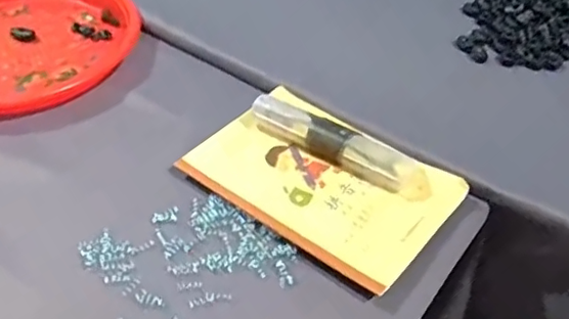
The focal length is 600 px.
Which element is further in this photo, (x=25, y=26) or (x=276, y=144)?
(x=25, y=26)

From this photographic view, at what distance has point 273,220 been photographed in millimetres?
475

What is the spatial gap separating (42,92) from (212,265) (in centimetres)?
27.6

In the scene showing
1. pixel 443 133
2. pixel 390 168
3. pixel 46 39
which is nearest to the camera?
pixel 390 168

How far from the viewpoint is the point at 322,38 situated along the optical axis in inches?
35.56

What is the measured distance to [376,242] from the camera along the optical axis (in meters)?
0.464

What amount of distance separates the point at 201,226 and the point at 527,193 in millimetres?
470

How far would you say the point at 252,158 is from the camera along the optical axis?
527 millimetres

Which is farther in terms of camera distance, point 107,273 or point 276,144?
point 276,144

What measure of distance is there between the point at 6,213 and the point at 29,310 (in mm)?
94

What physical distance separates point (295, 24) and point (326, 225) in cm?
52.2

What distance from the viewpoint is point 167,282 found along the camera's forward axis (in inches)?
17.40

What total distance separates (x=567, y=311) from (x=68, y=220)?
0.452m

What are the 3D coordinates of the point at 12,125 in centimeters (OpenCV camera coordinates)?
(-25.6, -3.2, 56.4)

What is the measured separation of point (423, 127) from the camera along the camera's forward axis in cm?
83.7

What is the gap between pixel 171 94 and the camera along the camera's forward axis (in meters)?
0.595

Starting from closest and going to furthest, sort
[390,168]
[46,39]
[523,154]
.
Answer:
[390,168]
[46,39]
[523,154]

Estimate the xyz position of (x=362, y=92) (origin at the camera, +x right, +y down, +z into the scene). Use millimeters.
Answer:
(116, -99, 883)

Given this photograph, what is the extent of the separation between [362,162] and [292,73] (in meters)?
0.462

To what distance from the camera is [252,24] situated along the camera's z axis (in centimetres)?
96.6

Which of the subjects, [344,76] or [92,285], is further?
[344,76]

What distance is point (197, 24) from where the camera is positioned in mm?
999

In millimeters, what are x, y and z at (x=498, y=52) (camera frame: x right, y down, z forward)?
(238, -119, 665)
